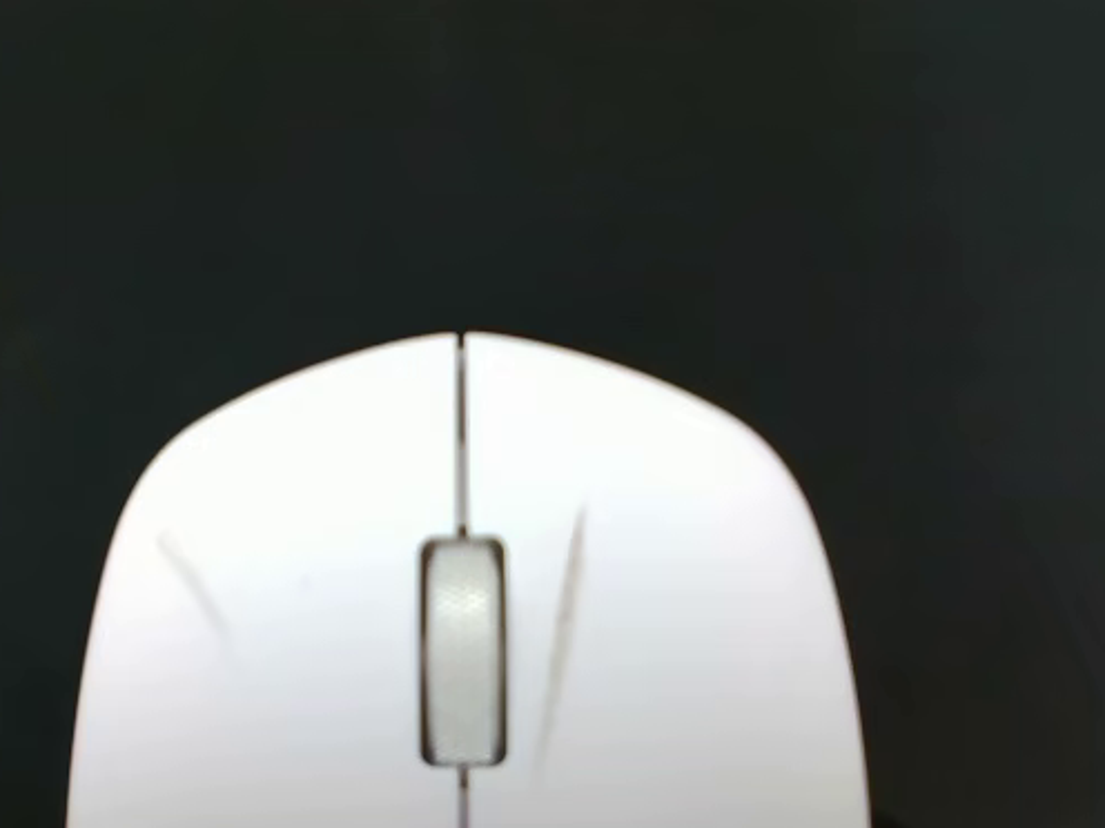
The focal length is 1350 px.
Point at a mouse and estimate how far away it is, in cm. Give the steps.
Position in the image: (466, 731)
Endpoints: (81, 693), (854, 693)
Apparent size = 854 - 81 = 773 px
Real size ~ 5.3 cm
Distance = focal length * real size / apparent size = 1350 * 5.3 / 773 = 9.3 cm
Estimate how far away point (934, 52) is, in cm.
12.4
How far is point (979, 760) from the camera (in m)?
0.14
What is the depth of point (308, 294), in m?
0.12
